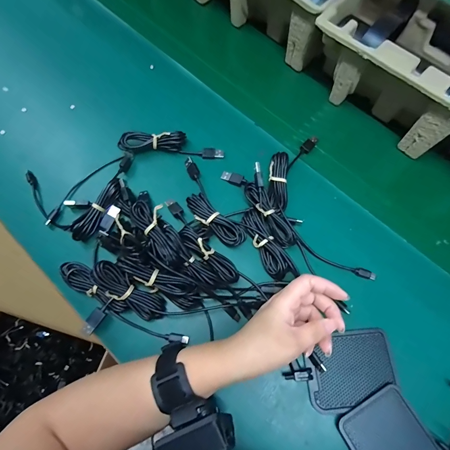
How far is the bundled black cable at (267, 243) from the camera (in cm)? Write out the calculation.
Edge pixels: (249, 208), (295, 277)
Real size ~ 10.3 cm
Size in pixels = sqrt((295 - 249)**2 + (277 - 208)**2) = 83 px
Focal length ~ 290 px
Depth = focal length * real size / size in pixels = 290 * 10.3 / 83 = 36.0 cm
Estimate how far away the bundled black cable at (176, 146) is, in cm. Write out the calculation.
Edge pixels: (117, 144), (223, 151)
Real size ~ 14.8 cm
Size in pixels = sqrt((223 - 117)**2 + (151 - 144)**2) = 106 px
Depth = focal length * real size / size in pixels = 290 * 14.8 / 106 = 40.5 cm
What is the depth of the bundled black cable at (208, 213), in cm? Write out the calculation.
Edge pixels: (185, 162), (244, 241)
Real size ~ 12.8 cm
Size in pixels = sqrt((244 - 185)**2 + (241 - 162)**2) = 99 px
Depth = focal length * real size / size in pixels = 290 * 12.8 / 99 = 37.5 cm
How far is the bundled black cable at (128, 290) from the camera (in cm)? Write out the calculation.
Edge pixels: (93, 267), (162, 316)
Real size ~ 9.7 cm
Size in pixels = sqrt((162 - 93)**2 + (316 - 267)**2) = 85 px
Depth = focal length * real size / size in pixels = 290 * 9.7 / 85 = 33.1 cm
